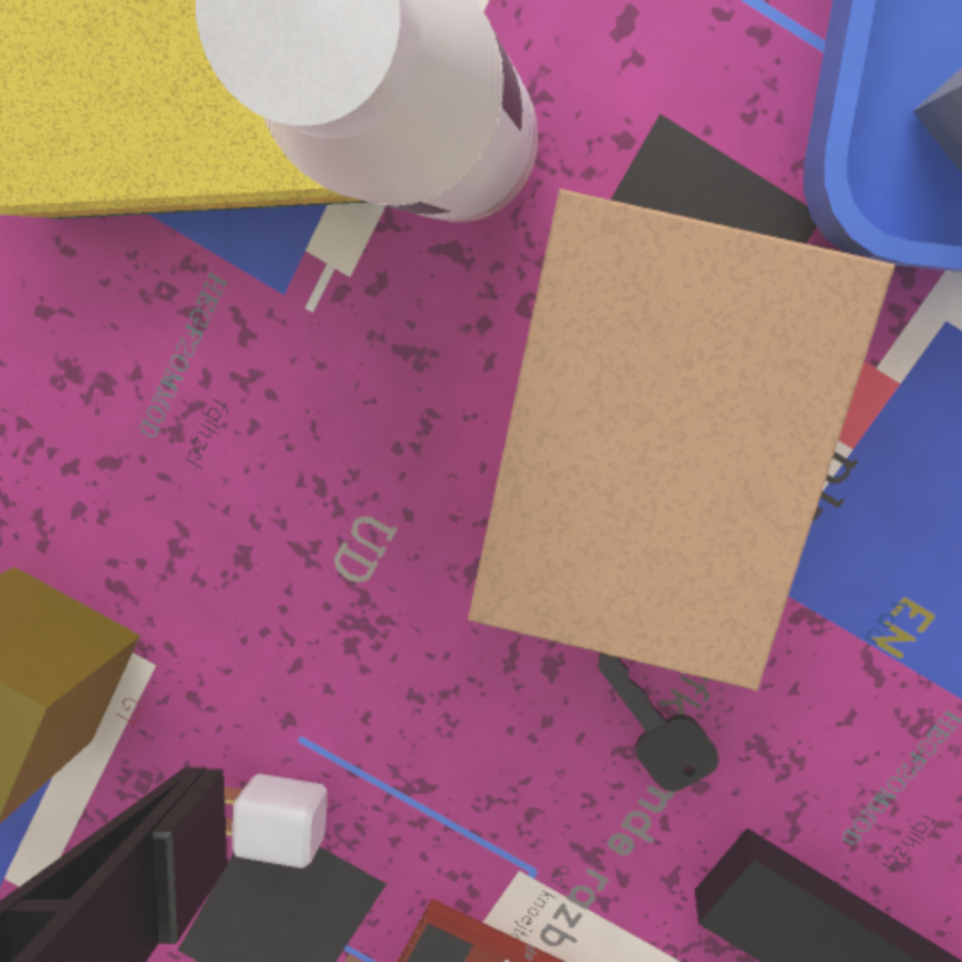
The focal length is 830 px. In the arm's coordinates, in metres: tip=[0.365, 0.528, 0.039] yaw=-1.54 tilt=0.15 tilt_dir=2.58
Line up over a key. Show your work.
Key: pixel (663, 734)
Where the gripper would land: (619, 547)
Offset right in the picture ≈ 0.017 m
Offset up in the picture ≈ -0.078 m
Picture right, in the arm's axes = (cos(yaw), sin(yaw)) = (cos(-1.54), sin(-1.54)) = (0.031, -1.000)
Picture up, in the arm's axes = (-sin(yaw), cos(yaw)) = (1.000, 0.031)
Move = offset right × picture right + offset up × picture up = 0.017 × (0.031, -1.000) + (-0.078) × (1.000, 0.031) = (-0.077, -0.019) m
New position = tip + move = (0.365, 0.528) + (-0.077, -0.019) = (0.288, 0.509) m
Length of the move = √((-0.077)² + (-0.019)²) = 0.079 m
Already lined up (within 0.02 m)? 0.079 ≥ 0.02, so no
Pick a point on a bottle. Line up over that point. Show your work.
Bottle: pixel (382, 97)
Where the gripper would land: (619, 547)
Offset right in the picture ≈ -0.038 m
Offset up in the picture ≈ 0.096 m
Picture right, in the arm's axes = (cos(yaw), sin(yaw)) = (cos(-1.54), sin(-1.54)) = (0.031, -1.000)
Picture up, in the arm's axes = (-sin(yaw), cos(yaw)) = (1.000, 0.031)
Move = offset right × picture right + offset up × picture up = -0.038 × (0.031, -1.000) + 0.096 × (1.000, 0.031) = (0.095, 0.041) m
New position = tip + move = (0.365, 0.528) + (0.095, 0.041) = (0.460, 0.569) m
Length of the move = √(0.095² + 0.041²) = 0.103 m
Already lined up (within 0.02 m)? 0.103 ≥ 0.02, so no
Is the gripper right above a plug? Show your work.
Plug: pixel (277, 820)
Where the gripper would land: (619, 547)
Offset right in the picture ≈ -0.109 m
Offset up in the picture ≈ -0.108 m
Picture right, in the arm's axes = (cos(yaw), sin(yaw)) = (cos(-1.54), sin(-1.54)) = (0.031, -1.000)
Picture up, in the arm's axes = (-sin(yaw), cos(yaw)) = (1.000, 0.031)
Move = offset right × picture right + offset up × picture up = -0.109 × (0.031, -1.000) + (-0.108) × (1.000, 0.031) = (-0.111, 0.106) m
New position = tip + move = (0.365, 0.528) + (-0.111, 0.106) = (0.254, 0.634) m
Length of the move = √((-0.111)² + 0.106²) = 0.153 m
Lined up (within 0.02 m)? 0.153 ≥ 0.02, so no
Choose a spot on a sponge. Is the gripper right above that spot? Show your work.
Sponge: pixel (113, 114)
Where the gripper would land: (619, 547)
Offset right in the picture ≈ -0.135 m
Offset up in the picture ≈ 0.108 m
Picture right, in the arm's axes = (cos(yaw), sin(yaw)) = (cos(-1.54), sin(-1.54)) = (0.031, -1.000)
Picture up, in the arm's axes = (-sin(yaw), cos(yaw)) = (1.000, 0.031)
Move = offset right × picture right + offset up × picture up = -0.135 × (0.031, -1.000) + 0.108 × (1.000, 0.031) = (0.104, 0.138) m
New position = tip + move = (0.365, 0.528) + (0.104, 0.138) = (0.469, 0.666) m
Length of the move = √(0.104² + 0.138²) = 0.173 m
Lined up (within 0.02 m)? 0.173 ≥ 0.02, so no
